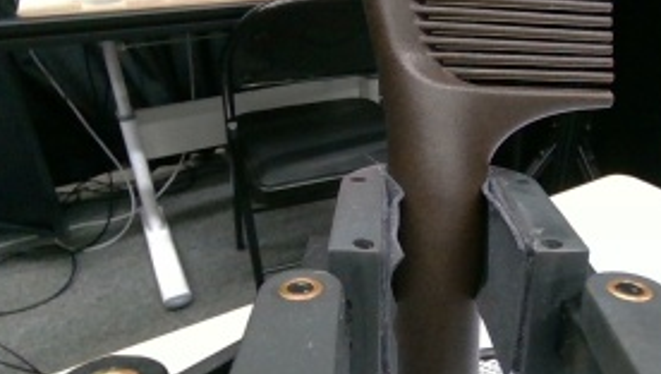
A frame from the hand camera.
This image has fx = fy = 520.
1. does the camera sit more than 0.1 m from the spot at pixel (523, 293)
no
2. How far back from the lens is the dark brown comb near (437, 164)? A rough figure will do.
about 0.1 m
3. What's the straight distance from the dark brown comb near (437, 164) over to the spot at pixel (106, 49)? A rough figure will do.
about 1.4 m
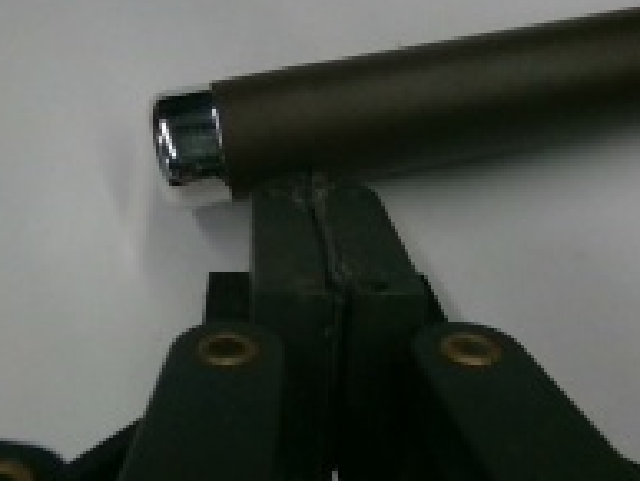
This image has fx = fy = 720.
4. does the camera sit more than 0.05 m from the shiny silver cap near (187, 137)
yes
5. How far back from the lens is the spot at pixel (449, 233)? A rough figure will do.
about 0.1 m
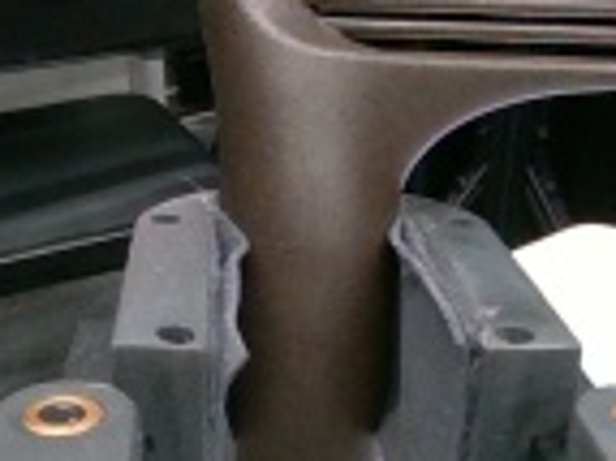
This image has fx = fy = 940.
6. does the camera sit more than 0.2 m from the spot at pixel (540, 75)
no
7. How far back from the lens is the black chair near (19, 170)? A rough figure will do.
about 1.2 m
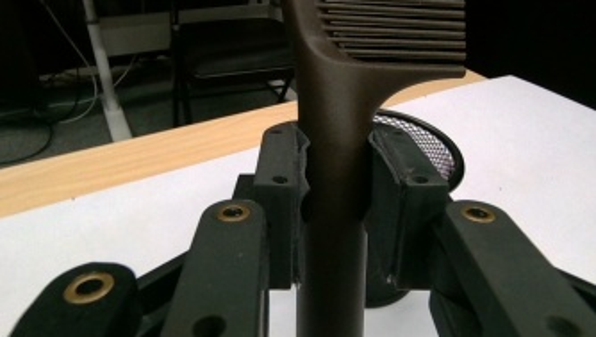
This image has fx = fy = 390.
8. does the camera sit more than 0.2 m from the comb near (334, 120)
no
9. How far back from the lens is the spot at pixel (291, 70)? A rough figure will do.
about 1.2 m
